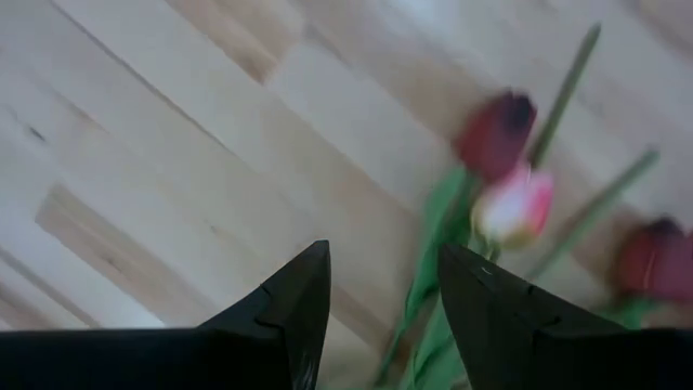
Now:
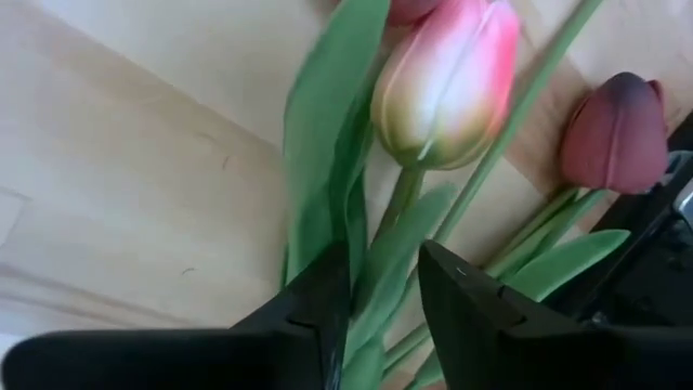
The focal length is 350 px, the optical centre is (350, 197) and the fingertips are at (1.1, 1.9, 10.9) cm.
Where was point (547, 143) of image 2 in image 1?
[611, 259]
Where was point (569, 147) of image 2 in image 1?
[625, 265]
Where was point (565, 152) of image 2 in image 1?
[624, 267]
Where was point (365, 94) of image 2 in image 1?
[464, 213]
